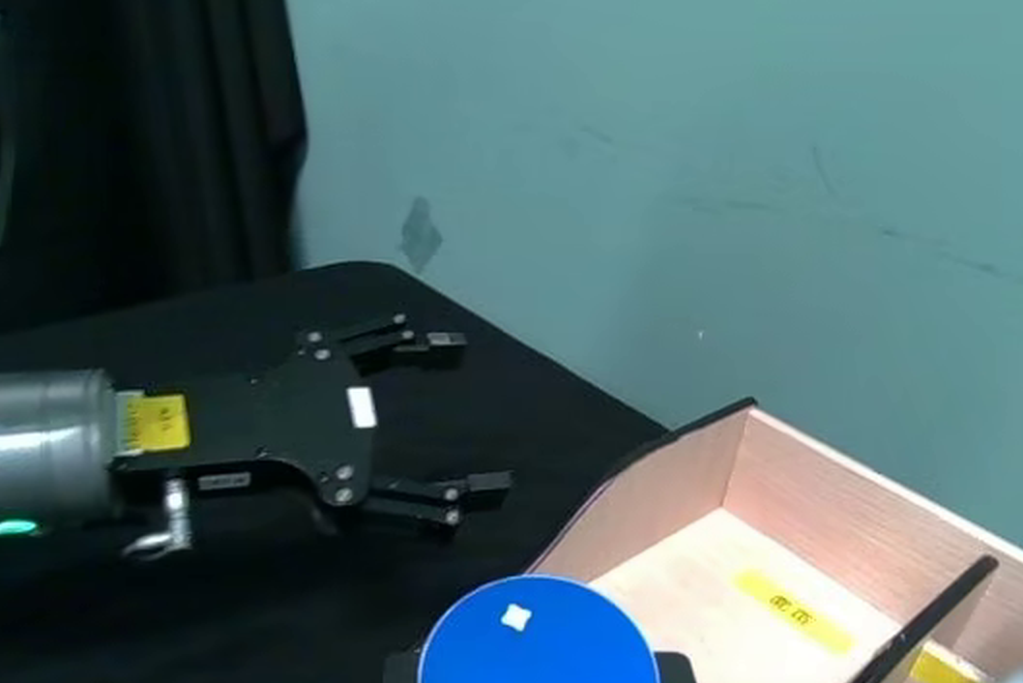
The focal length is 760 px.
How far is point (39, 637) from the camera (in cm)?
37.1
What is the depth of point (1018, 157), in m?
0.345
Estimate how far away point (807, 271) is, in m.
0.444
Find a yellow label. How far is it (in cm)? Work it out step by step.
Location: (822, 629)
Opposite edges: (739, 572), (850, 649)
Size in pixels = √((850 - 739)² + (649 - 572)²) = 135 px
Physical size ≈ 5.1 cm
Depth = focal length × physical size / size in pixels = 760 × 5.1 / 135 = 28.7 cm
